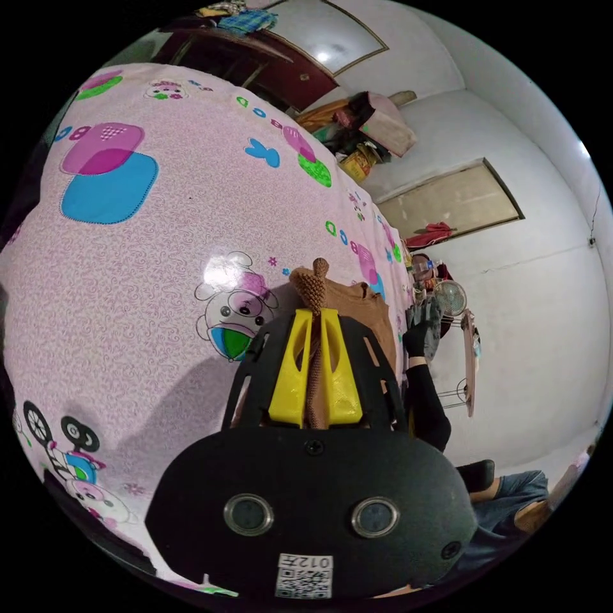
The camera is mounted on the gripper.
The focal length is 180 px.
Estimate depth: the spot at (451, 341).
1562 millimeters
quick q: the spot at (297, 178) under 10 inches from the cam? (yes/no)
no
